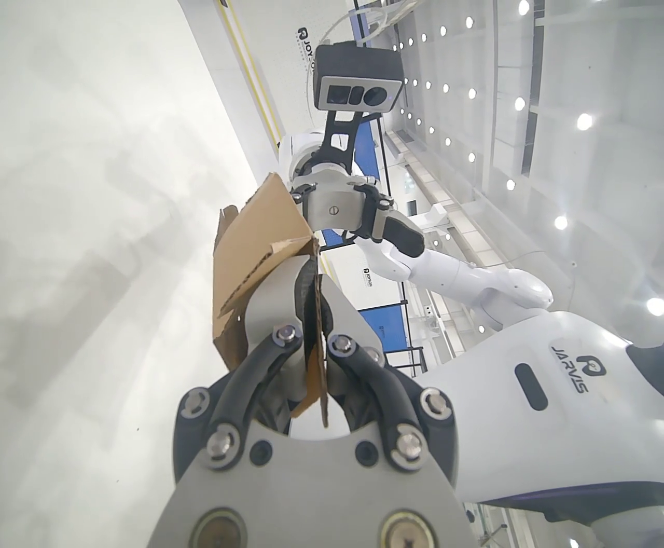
Need depth of the spot at column 238, row 256 from the camera. -> 0.13m
How much distance separates the camera from the spot at column 534, row 246? -> 4.25m
Give me the range from the camera to the spot at column 440, row 188. -> 6.05m
For the spot at column 234, row 19 and the spot at column 558, row 413, whose distance to the camera is larger? -> the spot at column 234, row 19
Estimate how far from the lens the spot at column 302, row 26 is. -> 2.15m
Tell me the distance between the camera and the spot at column 178, row 221. -> 0.35m
Please determine how far apart the spot at column 440, row 188 and the spot at column 558, row 413 are. -> 6.82m
